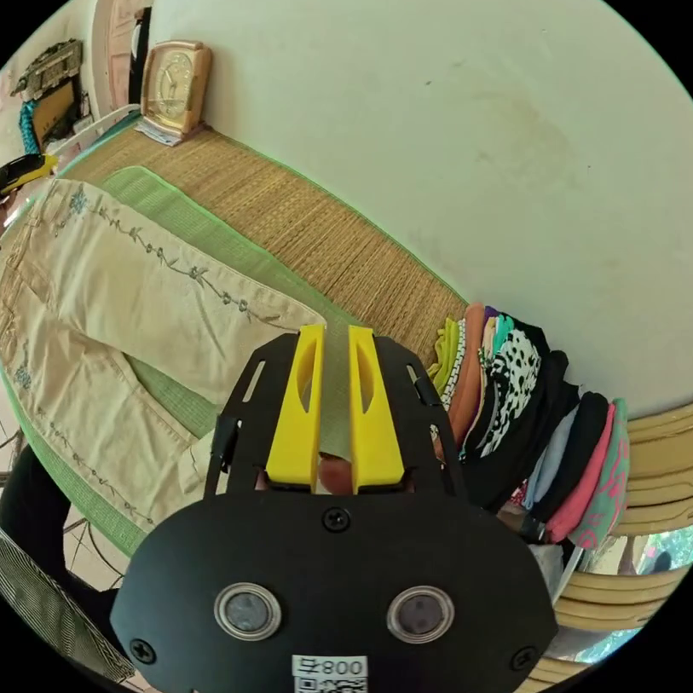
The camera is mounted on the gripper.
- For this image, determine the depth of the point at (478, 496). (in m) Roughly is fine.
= 0.29
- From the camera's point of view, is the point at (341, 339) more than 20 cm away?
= Yes
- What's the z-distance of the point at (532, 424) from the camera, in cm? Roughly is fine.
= 29
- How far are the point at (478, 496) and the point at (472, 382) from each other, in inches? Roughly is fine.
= 7
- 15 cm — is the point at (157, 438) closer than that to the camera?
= No
